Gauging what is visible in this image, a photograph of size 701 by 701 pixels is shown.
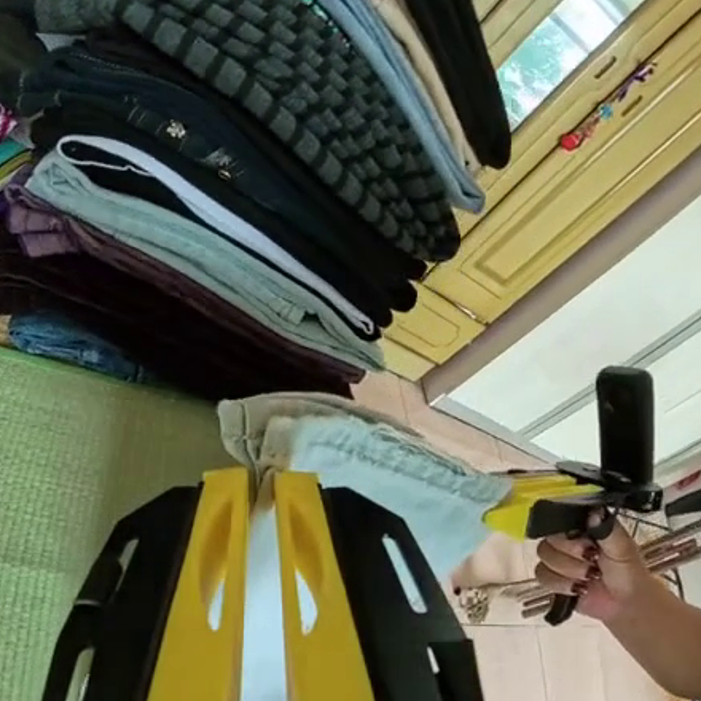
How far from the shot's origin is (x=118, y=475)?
0.285 m

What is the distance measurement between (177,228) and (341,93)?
0.458 ft

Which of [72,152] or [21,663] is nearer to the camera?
[21,663]

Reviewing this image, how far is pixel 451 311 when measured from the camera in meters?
1.323

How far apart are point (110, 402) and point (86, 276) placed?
0.103 meters

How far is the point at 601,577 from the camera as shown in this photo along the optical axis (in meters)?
0.299

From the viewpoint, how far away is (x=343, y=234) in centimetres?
33.5

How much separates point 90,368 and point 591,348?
1.456m

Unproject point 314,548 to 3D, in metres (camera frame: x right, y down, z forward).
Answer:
(-0.007, 0.042, 0.090)

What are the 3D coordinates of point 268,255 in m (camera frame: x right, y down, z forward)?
(-0.058, -0.071, 0.331)

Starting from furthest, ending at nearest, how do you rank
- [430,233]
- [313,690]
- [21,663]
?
[430,233] → [21,663] → [313,690]

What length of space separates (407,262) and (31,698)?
408mm

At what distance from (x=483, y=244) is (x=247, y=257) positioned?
0.949 meters

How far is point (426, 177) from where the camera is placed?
336 millimetres

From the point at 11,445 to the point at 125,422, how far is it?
9.0cm

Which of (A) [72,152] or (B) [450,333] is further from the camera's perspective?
(B) [450,333]

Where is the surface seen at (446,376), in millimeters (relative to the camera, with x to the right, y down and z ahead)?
(320, 77, 1507)

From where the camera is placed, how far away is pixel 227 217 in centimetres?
30.6

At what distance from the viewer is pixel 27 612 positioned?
0.611 ft

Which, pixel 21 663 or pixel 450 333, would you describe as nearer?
pixel 21 663

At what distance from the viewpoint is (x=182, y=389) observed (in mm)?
371

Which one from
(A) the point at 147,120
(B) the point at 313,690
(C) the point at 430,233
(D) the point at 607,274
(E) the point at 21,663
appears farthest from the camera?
(D) the point at 607,274

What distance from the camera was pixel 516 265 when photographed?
1219mm
